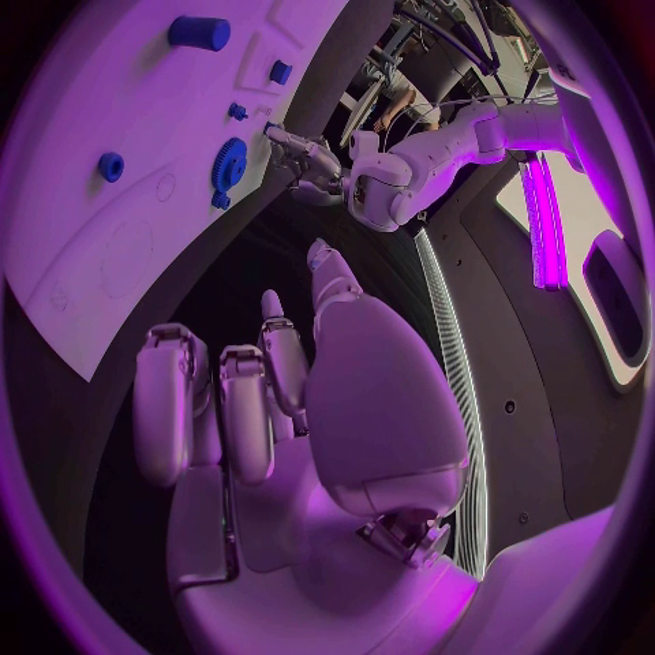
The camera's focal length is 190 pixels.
Query: What depth would a depth sensor at the camera report for the surface at [482, 292], in centimetres?
Result: 134
Query: From where this photo was taken, how far away is the surface at [448, 220], in centimetres?
Result: 206
Query: Which lies at the greater depth: the surface at [246, 208] or the surface at [314, 126]?
Result: surface at [314, 126]
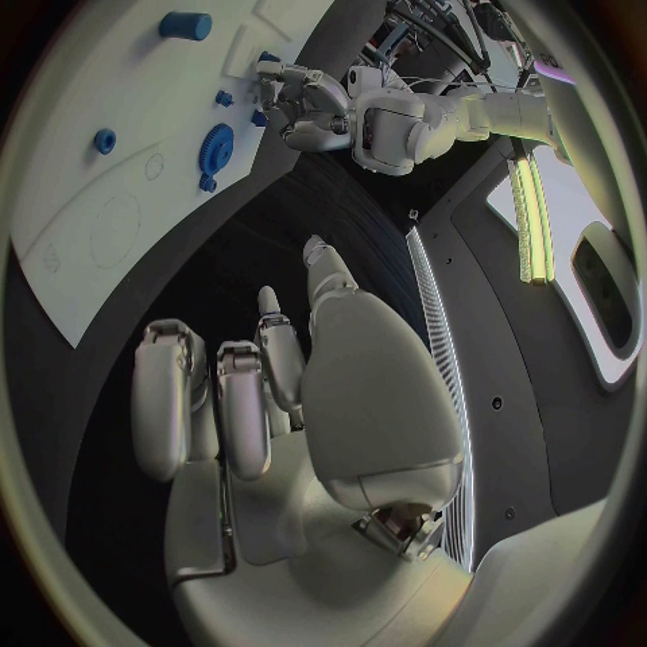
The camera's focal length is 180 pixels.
Query: What depth would a depth sensor at the camera report for the surface at [472, 290], in centimetres?
Result: 137
Query: From where this photo was taken, how far away is the surface at [185, 224], in centimetres?
Result: 22
Query: Which lies at the greater depth: the surface at [454, 268] or the surface at [384, 200]?
Result: surface at [384, 200]
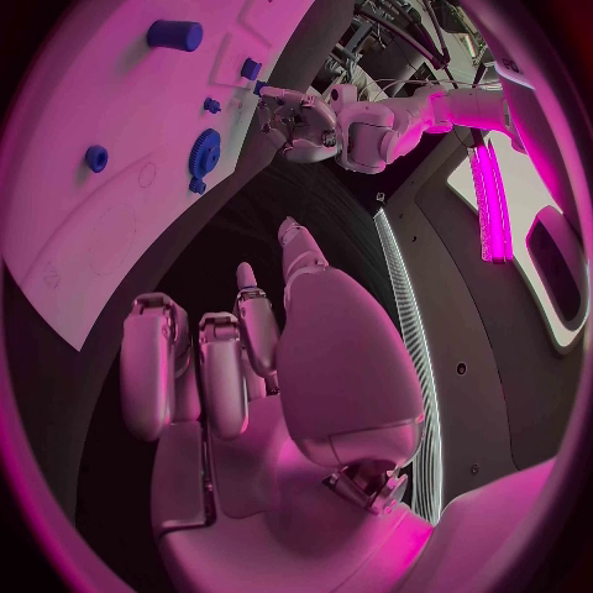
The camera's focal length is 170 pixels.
Query: What depth would a depth sensor at the camera report for the surface at [337, 243], in centimetres?
Result: 146
Query: From where this photo was taken, how far away is the surface at [383, 262], in centimetres?
Result: 195
Query: Which lies at the greater depth: the surface at [178, 237] or the surface at [366, 227]?
Result: surface at [366, 227]
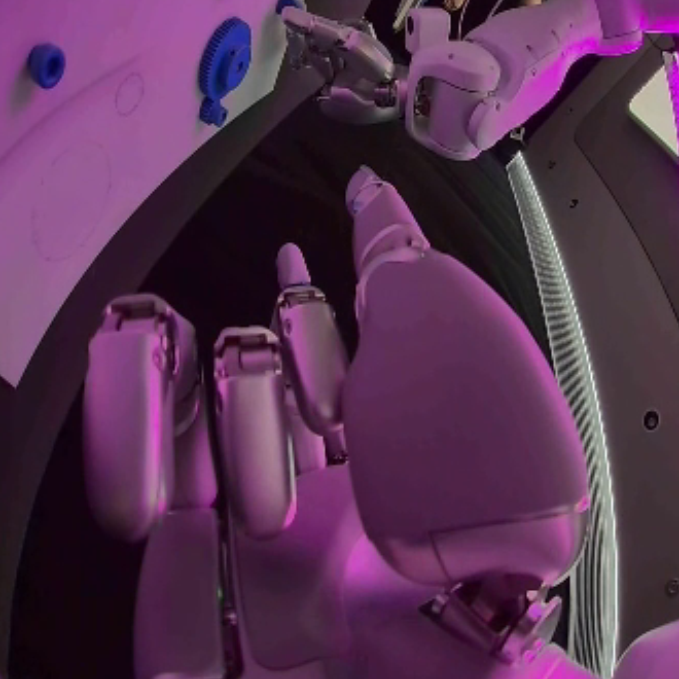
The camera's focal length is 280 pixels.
Query: What depth would a depth sensor at the camera report for the surface at [529, 206], in centimetres?
Result: 188
Query: From where this photo was taken, how far away is the surface at [153, 223], in centimetres?
Result: 23
Query: Which lies at the greater depth: the surface at [618, 307] or the surface at [577, 289]?
Result: surface at [577, 289]
